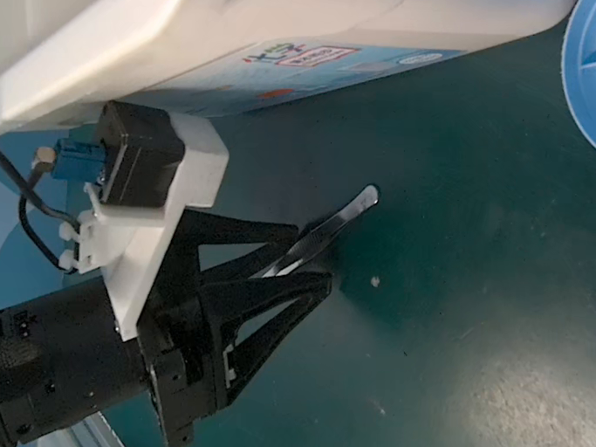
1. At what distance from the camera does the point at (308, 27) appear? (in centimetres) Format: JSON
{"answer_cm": 14.5}
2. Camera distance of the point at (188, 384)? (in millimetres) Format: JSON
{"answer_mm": 277}
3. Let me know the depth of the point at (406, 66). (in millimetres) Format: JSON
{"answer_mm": 264}
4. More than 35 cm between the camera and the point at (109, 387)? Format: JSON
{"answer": false}
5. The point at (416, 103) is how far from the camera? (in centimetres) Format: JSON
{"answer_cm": 27.9}
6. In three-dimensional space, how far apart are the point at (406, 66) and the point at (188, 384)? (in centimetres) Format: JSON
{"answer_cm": 16.5}
